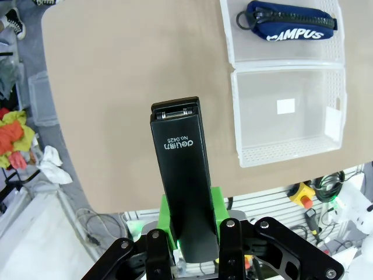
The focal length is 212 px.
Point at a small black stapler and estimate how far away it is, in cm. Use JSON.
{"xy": [182, 175], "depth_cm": 11.7}
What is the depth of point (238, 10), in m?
0.40
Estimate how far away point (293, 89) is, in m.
0.47
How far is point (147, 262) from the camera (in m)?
0.09
